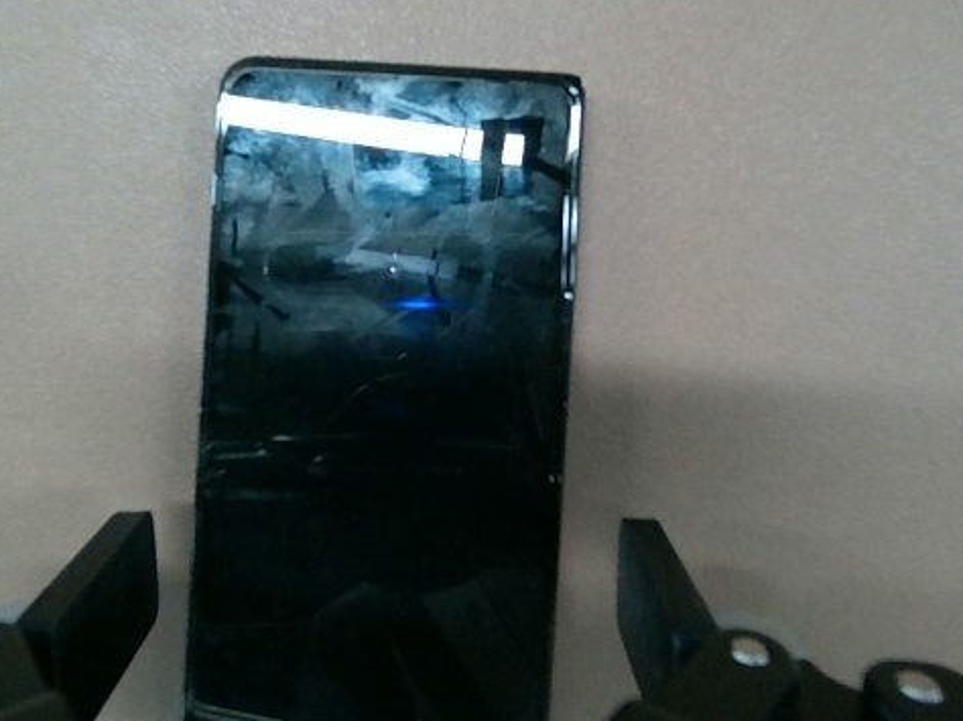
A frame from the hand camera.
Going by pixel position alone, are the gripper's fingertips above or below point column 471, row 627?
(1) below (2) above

2

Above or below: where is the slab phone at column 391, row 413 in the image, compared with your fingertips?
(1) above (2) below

1

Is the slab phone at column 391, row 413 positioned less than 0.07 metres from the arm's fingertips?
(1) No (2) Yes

2

